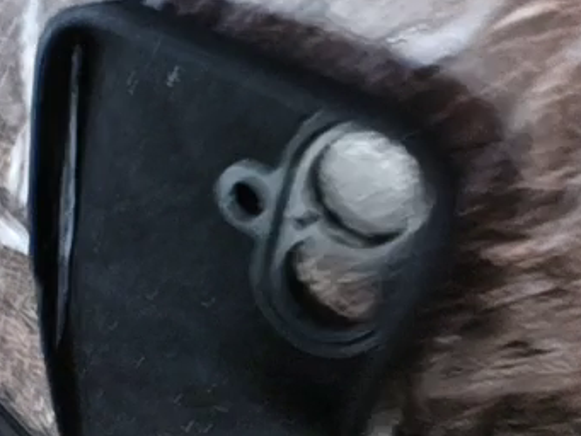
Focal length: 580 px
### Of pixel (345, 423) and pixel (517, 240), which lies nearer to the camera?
Pixel (517, 240).

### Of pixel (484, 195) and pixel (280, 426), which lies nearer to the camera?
Pixel (484, 195).

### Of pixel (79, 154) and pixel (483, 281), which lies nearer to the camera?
Pixel (483, 281).

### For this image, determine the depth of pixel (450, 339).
~90 mm.

